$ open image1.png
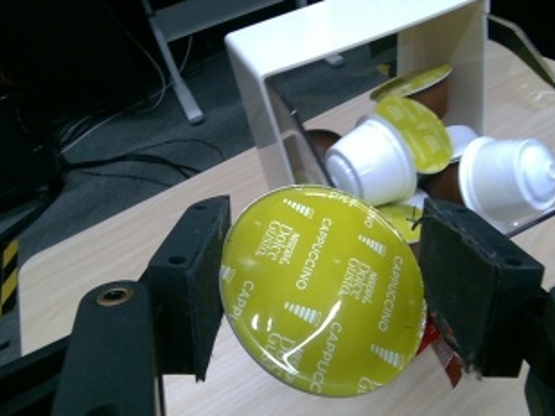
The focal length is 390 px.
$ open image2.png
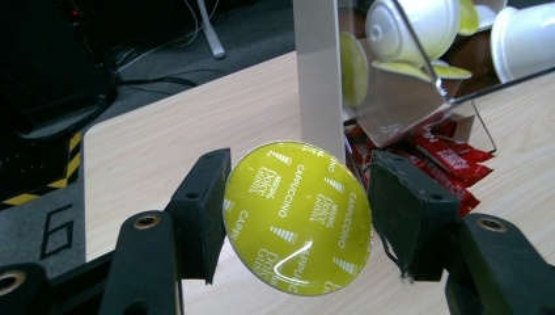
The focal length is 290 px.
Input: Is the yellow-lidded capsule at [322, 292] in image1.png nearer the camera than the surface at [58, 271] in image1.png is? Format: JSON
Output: {"value": true}
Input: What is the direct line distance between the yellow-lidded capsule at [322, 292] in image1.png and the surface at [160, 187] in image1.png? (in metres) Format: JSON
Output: {"value_m": 1.559}
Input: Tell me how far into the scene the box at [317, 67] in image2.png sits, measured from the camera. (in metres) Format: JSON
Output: {"value_m": 0.236}
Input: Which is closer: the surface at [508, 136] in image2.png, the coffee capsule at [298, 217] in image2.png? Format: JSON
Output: {"value": "coffee capsule at [298, 217] in image2.png"}
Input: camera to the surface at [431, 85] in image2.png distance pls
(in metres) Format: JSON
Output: {"value_m": 0.130}
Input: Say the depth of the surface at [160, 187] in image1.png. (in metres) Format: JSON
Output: {"value_m": 1.571}
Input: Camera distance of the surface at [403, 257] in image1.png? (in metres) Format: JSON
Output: {"value_m": 0.097}
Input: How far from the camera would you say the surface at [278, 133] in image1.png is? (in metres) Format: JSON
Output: {"value_m": 0.209}
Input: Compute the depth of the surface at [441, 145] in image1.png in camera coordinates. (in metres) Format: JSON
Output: {"value_m": 0.223}
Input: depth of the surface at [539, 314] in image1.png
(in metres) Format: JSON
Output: {"value_m": 0.071}
